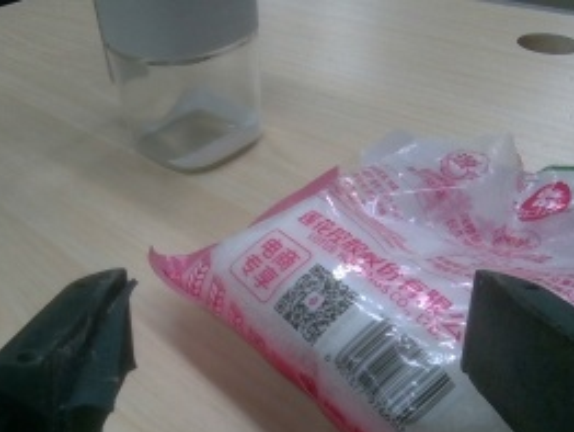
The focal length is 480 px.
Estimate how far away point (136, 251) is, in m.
0.240
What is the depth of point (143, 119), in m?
0.274
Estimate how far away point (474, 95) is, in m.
0.340
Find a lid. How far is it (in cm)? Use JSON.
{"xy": [156, 29], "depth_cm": 22.7}
